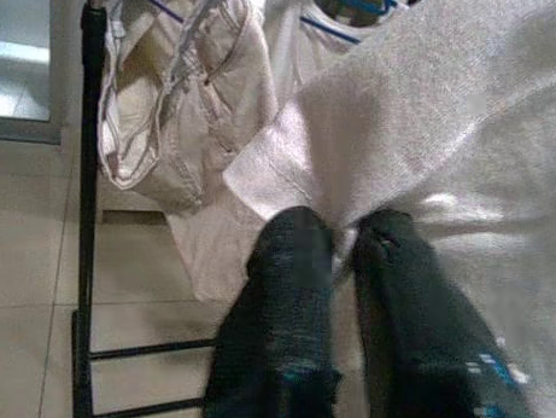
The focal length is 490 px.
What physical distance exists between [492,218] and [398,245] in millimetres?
27

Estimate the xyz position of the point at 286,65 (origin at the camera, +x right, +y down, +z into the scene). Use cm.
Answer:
(1.3, -22.3, 75.4)

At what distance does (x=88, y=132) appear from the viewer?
637 mm

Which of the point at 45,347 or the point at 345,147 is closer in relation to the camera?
the point at 345,147

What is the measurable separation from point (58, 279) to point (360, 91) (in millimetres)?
1167

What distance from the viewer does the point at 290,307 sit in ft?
0.212

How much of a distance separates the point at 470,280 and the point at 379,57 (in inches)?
1.84

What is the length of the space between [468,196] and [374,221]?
0.072 ft

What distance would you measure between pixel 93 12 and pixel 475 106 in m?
0.582

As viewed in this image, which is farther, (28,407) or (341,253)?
(28,407)

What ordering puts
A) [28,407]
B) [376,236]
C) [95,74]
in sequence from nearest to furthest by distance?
[376,236], [95,74], [28,407]

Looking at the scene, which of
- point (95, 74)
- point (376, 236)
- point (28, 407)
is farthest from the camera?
point (28, 407)

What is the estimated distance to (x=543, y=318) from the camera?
0.084 meters

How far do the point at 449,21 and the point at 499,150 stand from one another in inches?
1.00

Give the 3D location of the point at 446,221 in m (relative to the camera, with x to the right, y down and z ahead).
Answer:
(0.032, 0.003, 0.092)

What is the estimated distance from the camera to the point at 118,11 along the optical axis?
1.960 feet

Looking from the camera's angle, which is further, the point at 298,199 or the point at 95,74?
the point at 95,74

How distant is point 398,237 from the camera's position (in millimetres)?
77

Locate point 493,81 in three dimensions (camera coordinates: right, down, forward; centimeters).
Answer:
(3.7, -2.2, 8.1)

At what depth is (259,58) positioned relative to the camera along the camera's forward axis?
20.48 inches

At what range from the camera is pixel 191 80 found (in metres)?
0.592

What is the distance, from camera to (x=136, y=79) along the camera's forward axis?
61.5 cm

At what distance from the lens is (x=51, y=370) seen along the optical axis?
36.97 inches
